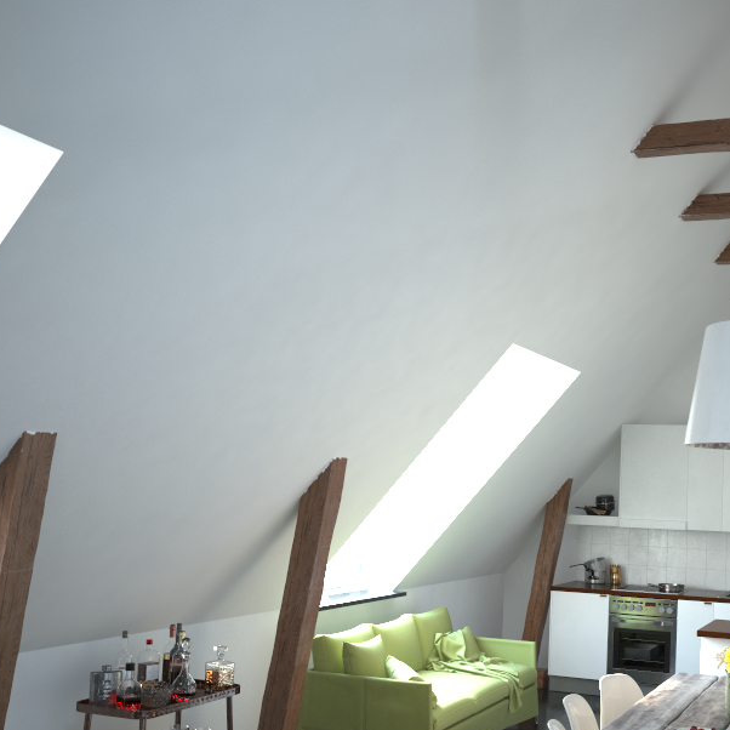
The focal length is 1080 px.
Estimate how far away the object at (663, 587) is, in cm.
943.6
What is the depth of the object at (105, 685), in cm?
472.8
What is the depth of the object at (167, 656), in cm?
522.7
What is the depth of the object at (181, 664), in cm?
502.4
